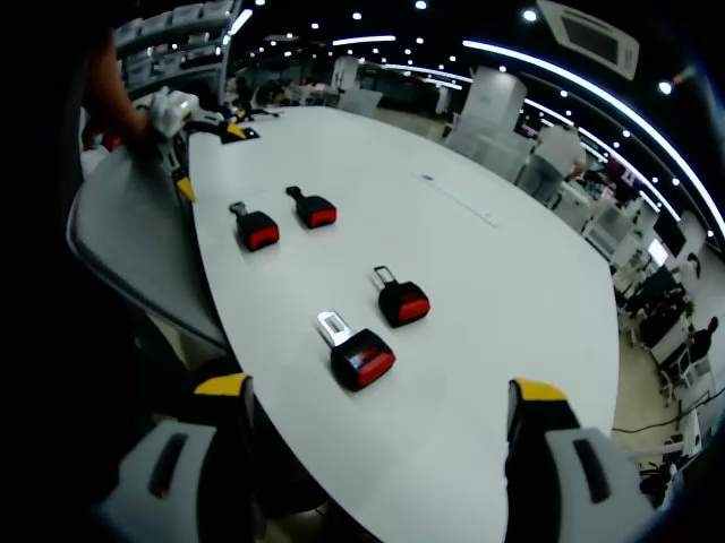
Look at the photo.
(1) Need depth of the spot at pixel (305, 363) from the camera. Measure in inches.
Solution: I'd say 8.4 in.
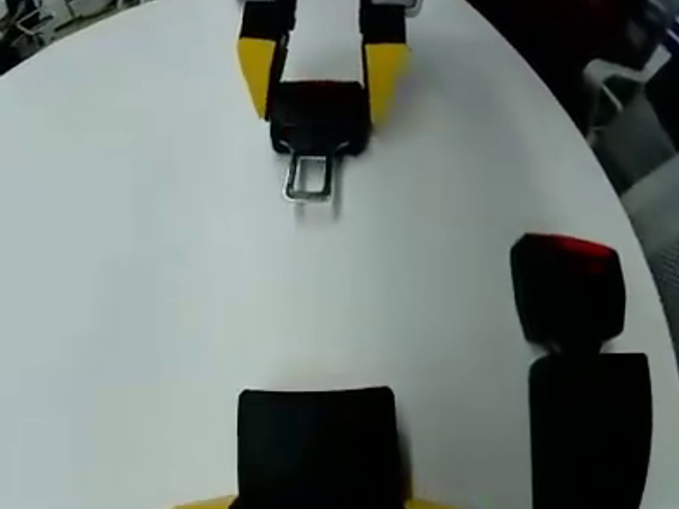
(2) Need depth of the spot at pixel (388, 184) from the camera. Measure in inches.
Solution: I'd say 7.4 in.
